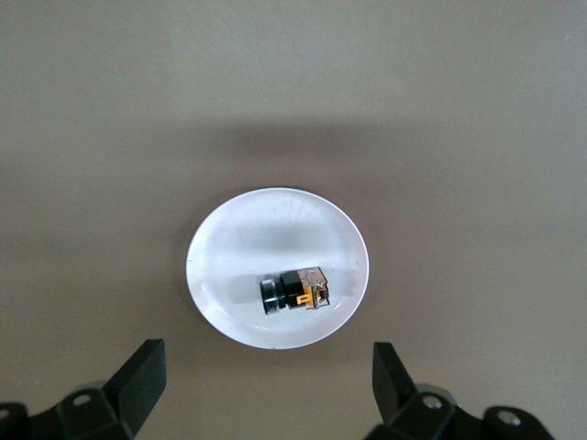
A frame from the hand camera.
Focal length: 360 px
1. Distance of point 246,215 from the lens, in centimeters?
about 35.7 cm
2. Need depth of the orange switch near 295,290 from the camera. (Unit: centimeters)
about 35.2 cm
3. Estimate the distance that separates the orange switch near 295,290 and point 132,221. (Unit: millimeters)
about 178 mm
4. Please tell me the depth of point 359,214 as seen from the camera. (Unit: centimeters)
about 36.4 cm
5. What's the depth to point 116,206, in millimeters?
about 350 mm
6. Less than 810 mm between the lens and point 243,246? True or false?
true
